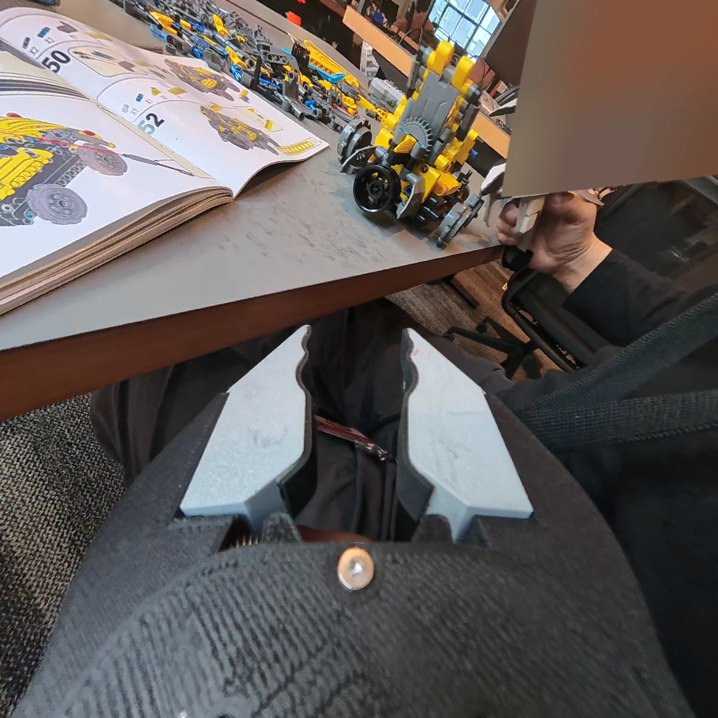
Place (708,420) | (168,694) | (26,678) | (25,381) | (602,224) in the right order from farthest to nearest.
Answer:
(602,224), (26,678), (708,420), (25,381), (168,694)

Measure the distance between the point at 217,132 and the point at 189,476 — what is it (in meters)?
0.187

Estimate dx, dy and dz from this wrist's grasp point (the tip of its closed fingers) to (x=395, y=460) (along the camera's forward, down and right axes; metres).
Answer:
(0.073, 0.091, 0.028)

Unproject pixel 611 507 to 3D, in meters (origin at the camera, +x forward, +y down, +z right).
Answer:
(0.172, 0.085, 0.144)

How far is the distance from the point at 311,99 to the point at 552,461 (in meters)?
0.427

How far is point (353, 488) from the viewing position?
0.641 ft

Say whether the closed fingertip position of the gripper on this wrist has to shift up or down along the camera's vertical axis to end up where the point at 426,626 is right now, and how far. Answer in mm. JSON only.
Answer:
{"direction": "down", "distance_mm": 54}

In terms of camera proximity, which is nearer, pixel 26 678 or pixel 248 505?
pixel 248 505

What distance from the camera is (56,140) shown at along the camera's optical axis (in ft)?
0.335

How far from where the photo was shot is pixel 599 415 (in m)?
0.179

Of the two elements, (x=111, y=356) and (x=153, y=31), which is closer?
(x=111, y=356)

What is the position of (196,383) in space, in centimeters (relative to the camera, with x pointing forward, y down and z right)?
(17.6, 1.5, -9.5)

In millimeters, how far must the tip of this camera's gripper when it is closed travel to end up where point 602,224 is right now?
1200

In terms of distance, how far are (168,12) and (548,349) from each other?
1091mm

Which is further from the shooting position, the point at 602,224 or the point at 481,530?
the point at 602,224

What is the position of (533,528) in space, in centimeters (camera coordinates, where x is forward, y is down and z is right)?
(5.9, 3.3, 3.4)

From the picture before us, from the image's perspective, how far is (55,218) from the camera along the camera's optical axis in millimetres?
90

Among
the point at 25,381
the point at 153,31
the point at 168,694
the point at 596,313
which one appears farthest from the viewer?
the point at 596,313

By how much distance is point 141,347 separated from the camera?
0.346 feet

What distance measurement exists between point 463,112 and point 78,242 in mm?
236

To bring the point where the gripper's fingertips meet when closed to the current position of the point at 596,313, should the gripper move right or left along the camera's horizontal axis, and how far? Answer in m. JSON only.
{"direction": "right", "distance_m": 0.293}

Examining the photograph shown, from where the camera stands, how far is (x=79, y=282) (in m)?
0.094

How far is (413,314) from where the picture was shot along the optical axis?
1489 millimetres

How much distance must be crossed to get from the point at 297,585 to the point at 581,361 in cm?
101.5

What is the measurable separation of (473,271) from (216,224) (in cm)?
238.3

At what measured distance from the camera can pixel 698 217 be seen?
0.827m

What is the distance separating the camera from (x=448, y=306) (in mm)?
1723
